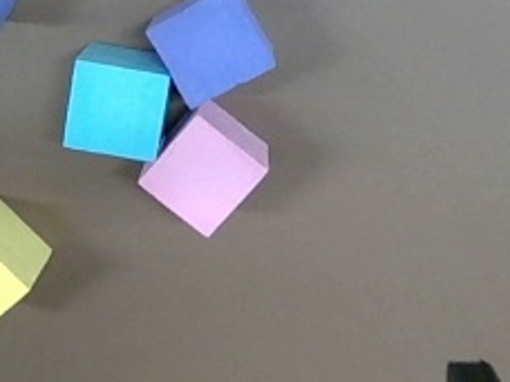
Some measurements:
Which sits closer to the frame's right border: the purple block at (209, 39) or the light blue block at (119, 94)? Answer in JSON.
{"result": "the purple block"}
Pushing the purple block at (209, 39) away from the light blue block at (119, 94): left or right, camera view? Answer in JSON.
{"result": "right"}
